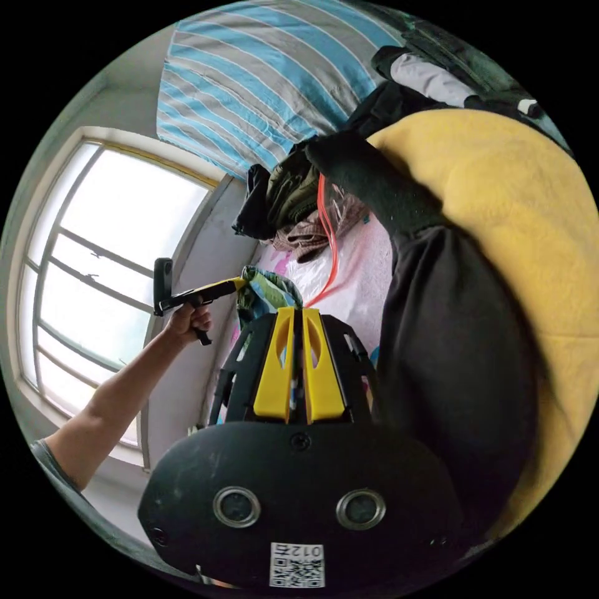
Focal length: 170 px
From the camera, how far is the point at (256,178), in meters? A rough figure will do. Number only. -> 0.55
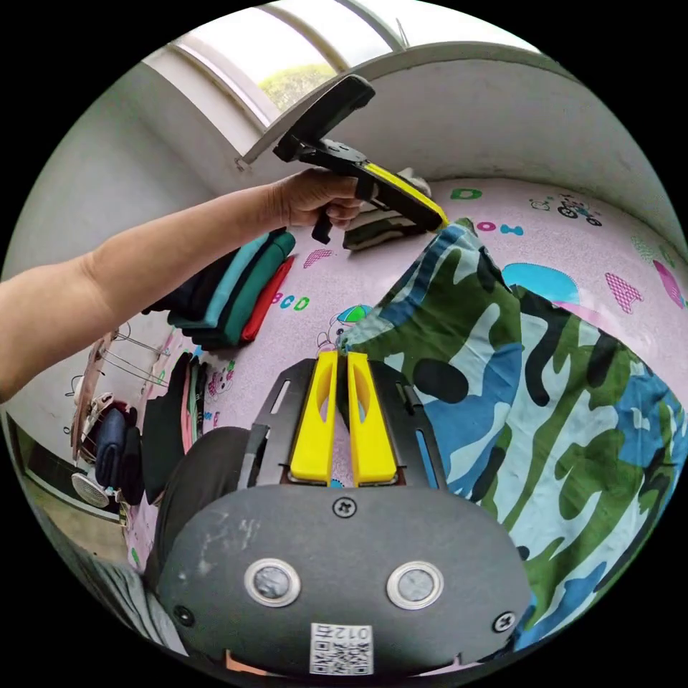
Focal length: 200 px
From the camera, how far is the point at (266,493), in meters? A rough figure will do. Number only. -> 0.04
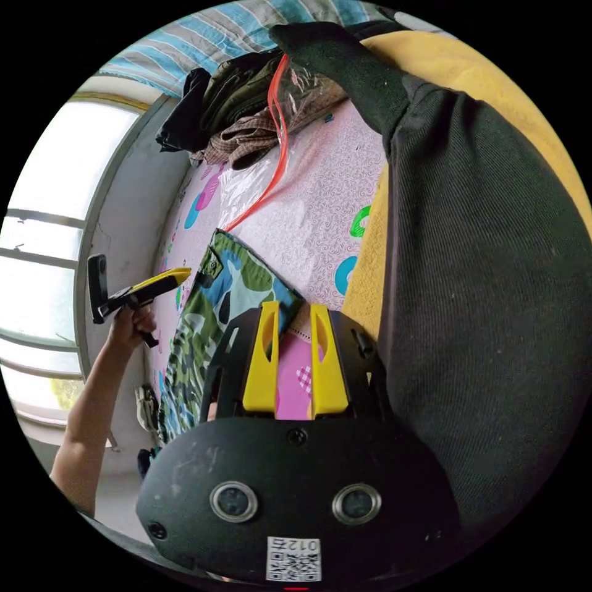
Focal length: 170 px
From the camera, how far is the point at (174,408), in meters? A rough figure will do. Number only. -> 0.47
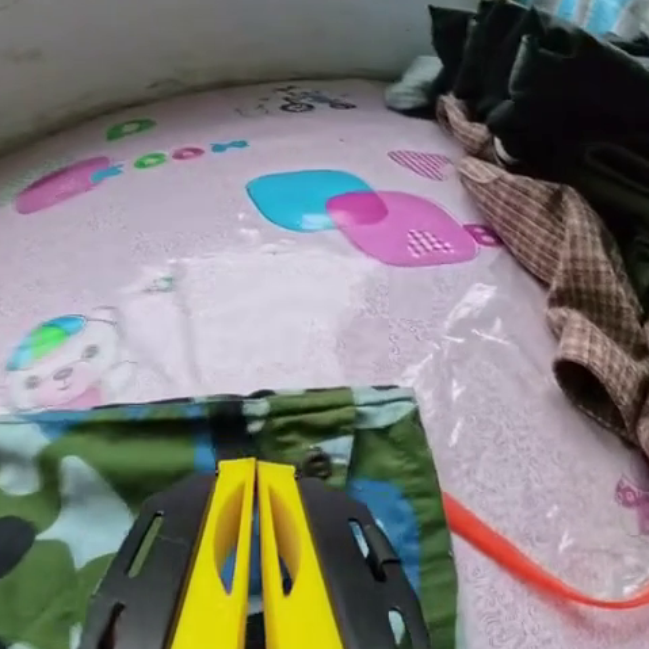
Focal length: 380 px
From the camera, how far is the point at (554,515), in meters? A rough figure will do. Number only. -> 0.23
